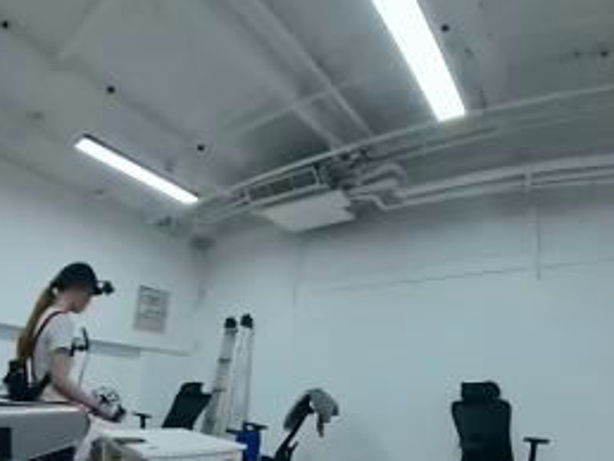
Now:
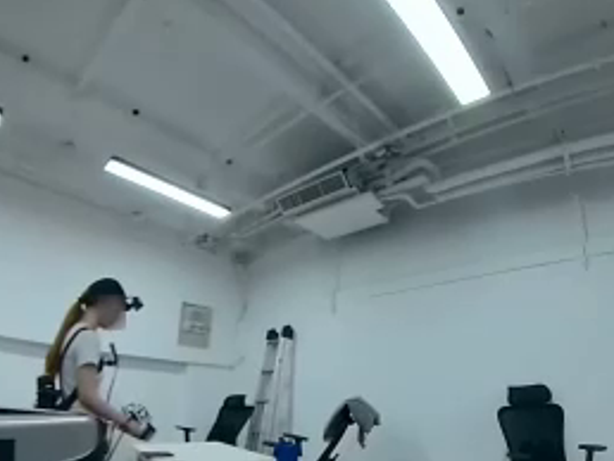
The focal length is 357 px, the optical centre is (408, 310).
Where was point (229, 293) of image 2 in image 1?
[187, 278]
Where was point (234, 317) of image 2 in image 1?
[191, 303]
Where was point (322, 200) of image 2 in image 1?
[292, 194]
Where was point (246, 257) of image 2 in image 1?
[206, 243]
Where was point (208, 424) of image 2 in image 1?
[164, 410]
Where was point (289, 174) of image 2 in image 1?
[258, 165]
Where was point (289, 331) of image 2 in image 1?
[248, 320]
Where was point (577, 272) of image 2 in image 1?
[529, 281]
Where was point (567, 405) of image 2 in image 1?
[514, 401]
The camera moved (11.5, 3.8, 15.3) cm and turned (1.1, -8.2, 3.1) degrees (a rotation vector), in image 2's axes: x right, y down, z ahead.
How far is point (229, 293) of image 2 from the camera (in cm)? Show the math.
In image 1: (187, 278)
Lens distortion: too large to triangulate
Depth ≈ 446.5 cm
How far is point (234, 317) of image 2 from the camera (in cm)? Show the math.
In image 1: (191, 303)
Lens distortion: too large to triangulate
Depth ≈ 448.5 cm
